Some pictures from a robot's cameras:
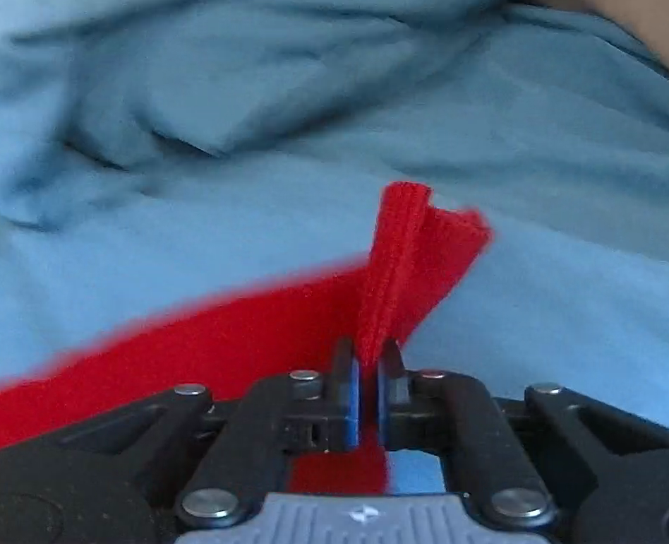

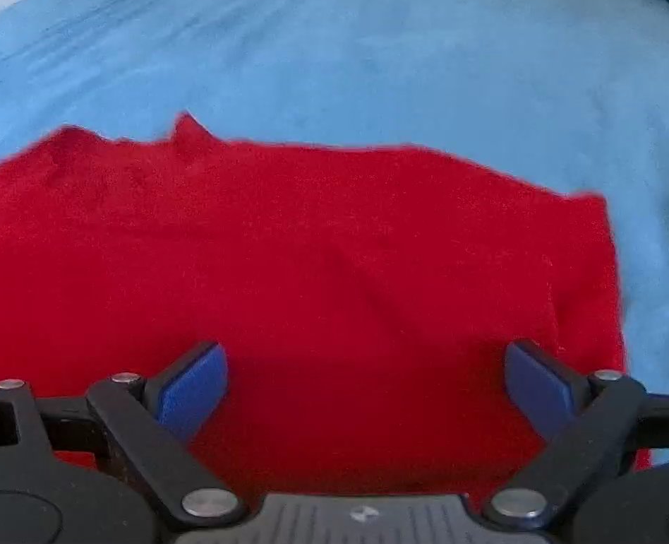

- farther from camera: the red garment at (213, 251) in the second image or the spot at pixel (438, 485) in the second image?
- the red garment at (213, 251) in the second image
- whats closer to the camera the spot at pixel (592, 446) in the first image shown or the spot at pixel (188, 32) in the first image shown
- the spot at pixel (592, 446) in the first image shown
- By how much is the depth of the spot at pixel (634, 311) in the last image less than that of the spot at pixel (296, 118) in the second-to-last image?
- 5.4 in
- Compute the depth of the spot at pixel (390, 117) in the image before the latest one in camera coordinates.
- about 11.6 in
